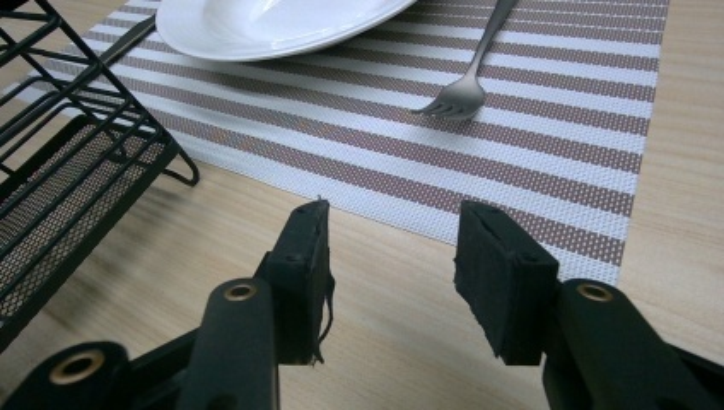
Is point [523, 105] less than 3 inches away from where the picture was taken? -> no
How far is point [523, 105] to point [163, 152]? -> Just about 7.0 inches.
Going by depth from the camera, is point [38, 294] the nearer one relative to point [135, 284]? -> yes
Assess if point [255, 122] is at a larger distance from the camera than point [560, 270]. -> yes
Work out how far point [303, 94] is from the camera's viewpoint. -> That's 9.0 inches.
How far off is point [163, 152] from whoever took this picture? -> Roughly 6.8 inches from the viewpoint.
